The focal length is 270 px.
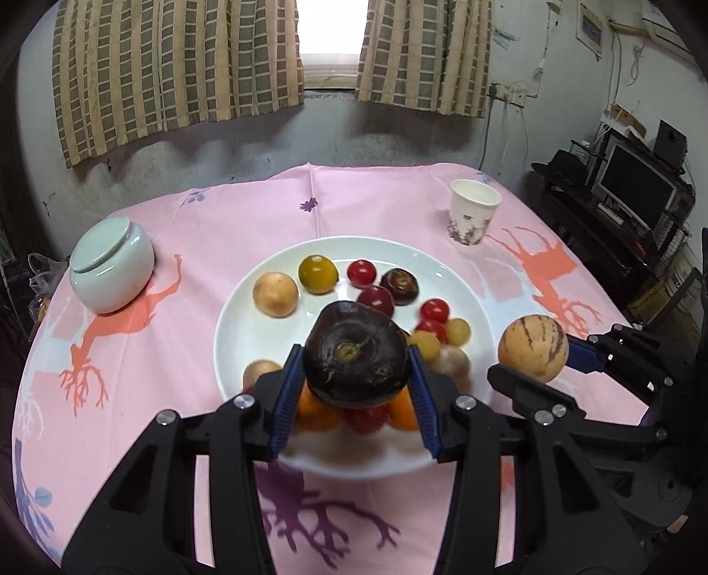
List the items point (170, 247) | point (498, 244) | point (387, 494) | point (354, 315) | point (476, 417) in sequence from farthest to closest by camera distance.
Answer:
point (498, 244) → point (170, 247) → point (387, 494) → point (354, 315) → point (476, 417)

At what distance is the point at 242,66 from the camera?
53.5 cm

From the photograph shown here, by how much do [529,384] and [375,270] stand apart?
0.205 metres

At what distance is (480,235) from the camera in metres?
0.345

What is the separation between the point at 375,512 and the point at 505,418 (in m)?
0.150

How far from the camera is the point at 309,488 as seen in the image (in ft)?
0.514

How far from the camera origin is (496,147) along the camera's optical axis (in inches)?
37.37

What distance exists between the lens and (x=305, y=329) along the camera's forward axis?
0.258 meters

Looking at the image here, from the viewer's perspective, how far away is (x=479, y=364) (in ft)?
0.716

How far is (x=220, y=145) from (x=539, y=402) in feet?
3.236

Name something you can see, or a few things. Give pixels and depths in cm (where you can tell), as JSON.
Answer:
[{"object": "patterned white paper cup", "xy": [472, 213], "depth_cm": 31.7}, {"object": "wide white ceramic plate", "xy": [248, 319], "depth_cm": 25.0}, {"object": "squat pale-green lidded jar", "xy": [112, 271]}, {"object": "dark purple wrinkled fruit", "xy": [356, 356], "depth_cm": 10.4}]

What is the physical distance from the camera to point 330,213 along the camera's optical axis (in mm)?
386

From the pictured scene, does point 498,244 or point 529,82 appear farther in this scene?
point 529,82

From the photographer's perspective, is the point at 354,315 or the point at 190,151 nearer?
the point at 354,315

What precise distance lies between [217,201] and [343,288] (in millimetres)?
292

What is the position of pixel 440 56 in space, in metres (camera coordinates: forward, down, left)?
(0.556, -0.647, -0.251)

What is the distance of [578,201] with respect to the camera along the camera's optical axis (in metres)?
0.799

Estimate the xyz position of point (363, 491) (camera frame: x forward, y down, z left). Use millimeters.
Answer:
(158, 157, -7)
